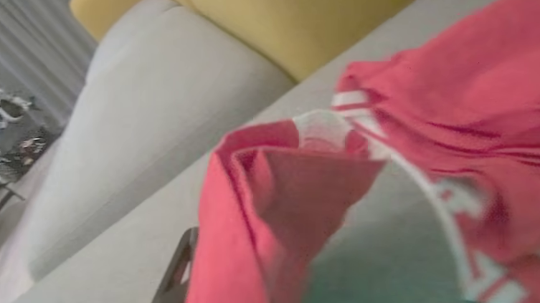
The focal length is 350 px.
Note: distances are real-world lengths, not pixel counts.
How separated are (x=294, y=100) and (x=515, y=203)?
23.4cm

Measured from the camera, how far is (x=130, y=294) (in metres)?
0.234

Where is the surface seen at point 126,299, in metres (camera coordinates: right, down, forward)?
(-0.103, 0.107, 0.233)

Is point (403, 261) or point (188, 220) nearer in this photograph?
point (403, 261)

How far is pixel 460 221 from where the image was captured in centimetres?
15.3

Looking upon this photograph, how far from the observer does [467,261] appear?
0.472 ft

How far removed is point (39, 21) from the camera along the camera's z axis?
3074 millimetres

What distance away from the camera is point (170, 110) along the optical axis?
564mm

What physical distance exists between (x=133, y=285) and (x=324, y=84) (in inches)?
9.13

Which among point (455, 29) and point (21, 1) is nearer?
point (455, 29)

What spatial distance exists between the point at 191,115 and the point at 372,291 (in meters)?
0.429

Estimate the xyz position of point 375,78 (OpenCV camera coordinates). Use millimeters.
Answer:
(50, -34, 191)

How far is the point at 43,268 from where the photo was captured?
51.7cm

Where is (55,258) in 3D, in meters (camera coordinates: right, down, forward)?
(-0.349, 0.171, 0.513)

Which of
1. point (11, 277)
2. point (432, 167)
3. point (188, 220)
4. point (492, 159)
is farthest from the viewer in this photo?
point (11, 277)

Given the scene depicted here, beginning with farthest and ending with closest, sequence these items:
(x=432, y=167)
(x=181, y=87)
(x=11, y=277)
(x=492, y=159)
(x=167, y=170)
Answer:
(x=11, y=277), (x=181, y=87), (x=167, y=170), (x=432, y=167), (x=492, y=159)

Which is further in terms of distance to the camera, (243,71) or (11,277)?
(11,277)

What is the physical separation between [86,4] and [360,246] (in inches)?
112.45

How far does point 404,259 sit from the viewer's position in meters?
0.159

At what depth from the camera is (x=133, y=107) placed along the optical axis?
65.8cm

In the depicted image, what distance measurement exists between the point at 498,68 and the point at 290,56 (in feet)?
1.267

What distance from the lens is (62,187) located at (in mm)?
599

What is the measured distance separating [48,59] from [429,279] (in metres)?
3.843
